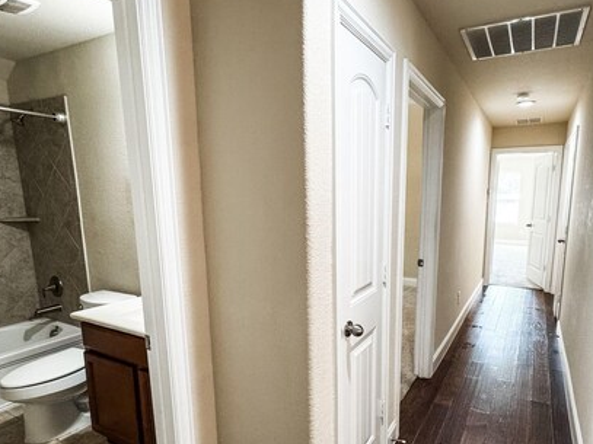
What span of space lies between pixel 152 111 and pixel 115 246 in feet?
5.75

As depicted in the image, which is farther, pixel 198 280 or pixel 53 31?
pixel 53 31

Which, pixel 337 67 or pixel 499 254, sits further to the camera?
pixel 499 254

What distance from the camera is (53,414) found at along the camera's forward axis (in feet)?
7.62

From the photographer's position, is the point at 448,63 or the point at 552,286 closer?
the point at 448,63

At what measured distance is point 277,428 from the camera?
4.16 feet

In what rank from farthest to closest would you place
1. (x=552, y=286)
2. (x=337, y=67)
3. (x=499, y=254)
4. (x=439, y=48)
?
(x=499, y=254) → (x=552, y=286) → (x=439, y=48) → (x=337, y=67)

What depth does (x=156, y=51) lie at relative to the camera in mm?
1246

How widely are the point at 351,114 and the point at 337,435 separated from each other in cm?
121

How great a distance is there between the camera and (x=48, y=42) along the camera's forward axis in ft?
9.15

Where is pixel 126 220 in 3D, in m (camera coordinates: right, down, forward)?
(-1.08, 0.02, 2.66)

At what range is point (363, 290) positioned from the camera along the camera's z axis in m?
1.57

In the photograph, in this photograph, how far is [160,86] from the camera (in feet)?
4.14

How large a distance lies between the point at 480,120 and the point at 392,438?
11.2 feet

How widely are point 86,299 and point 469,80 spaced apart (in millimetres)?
3347

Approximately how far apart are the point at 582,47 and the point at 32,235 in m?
4.33

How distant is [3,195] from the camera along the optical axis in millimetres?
3288

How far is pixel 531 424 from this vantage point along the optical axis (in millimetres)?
1977

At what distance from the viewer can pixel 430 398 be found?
7.77ft

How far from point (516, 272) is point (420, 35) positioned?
5547 mm

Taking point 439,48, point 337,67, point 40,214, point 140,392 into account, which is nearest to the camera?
point 337,67

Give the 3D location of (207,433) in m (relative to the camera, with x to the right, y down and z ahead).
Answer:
(-0.33, 0.83, 1.43)

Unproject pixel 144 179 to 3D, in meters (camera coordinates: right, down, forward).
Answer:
(-0.45, -0.12, 1.27)
